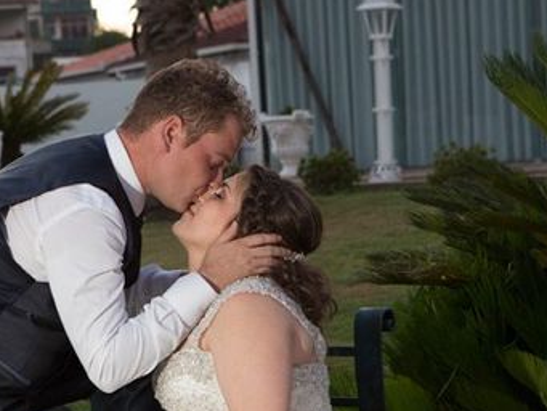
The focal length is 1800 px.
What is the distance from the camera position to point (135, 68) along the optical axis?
3983cm

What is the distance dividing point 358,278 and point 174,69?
2.62 m

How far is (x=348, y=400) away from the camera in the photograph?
473 centimetres

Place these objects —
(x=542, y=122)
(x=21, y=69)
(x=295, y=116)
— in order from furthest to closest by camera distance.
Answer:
(x=21, y=69)
(x=295, y=116)
(x=542, y=122)

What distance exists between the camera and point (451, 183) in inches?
235

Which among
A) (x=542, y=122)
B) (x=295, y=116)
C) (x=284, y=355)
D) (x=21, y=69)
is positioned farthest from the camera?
(x=21, y=69)

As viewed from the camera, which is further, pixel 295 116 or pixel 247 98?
pixel 295 116

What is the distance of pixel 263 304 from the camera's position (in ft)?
12.0

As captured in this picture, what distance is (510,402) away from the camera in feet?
17.3

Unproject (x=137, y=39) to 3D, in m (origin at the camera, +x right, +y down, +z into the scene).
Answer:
(-1.21, -1.48, 15.99)

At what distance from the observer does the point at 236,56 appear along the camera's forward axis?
33.3 m

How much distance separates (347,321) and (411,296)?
4441 mm

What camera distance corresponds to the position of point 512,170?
236 inches

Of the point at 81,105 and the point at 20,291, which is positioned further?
the point at 81,105

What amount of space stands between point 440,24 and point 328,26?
127 centimetres

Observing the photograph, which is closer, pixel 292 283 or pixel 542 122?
pixel 292 283

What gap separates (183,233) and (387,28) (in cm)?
1388

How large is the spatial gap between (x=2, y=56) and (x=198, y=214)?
74.5 metres

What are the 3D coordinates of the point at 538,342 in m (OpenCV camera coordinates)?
(0.79, 0.41, 5.42)

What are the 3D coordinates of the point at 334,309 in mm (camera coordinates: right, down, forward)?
(134, 227, 3944)

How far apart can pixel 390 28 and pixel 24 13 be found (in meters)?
62.6

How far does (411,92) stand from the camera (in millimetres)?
19257

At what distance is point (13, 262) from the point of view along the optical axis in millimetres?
3731
